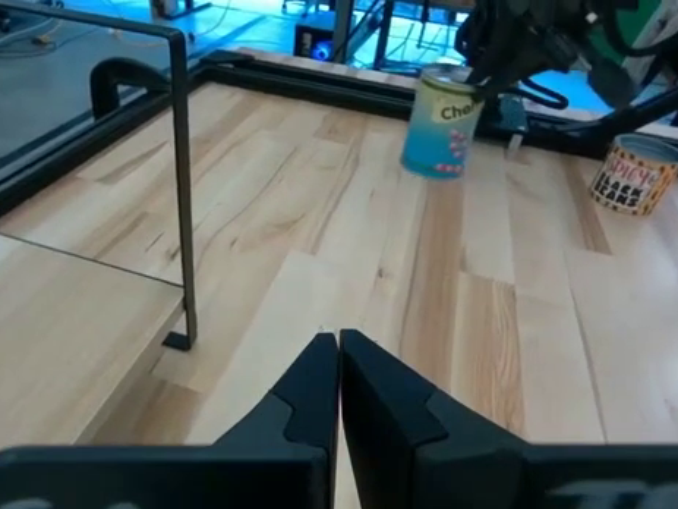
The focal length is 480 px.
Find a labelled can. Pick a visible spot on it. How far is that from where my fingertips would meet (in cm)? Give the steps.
Where the fingertips would meet: at (335, 351), depth ≈ 11.0 cm
Labelled can: at (444, 112), depth ≈ 45.3 cm
Ahead = object depth - fingertip depth = 45.3 - 11.0 = 34.3 cm
Right of the fingertips ≈ 13.6 cm
Down from the fingertips ≈ -16.9 cm
Straight-line distance = sqrt(ahead^2 + right^2 + down^2) = sqrt(34.3^2 + 13.6^2 + (-16.9)^2) = 40.6 cm
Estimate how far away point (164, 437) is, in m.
0.25
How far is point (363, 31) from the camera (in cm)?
244.7
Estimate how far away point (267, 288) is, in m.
0.34
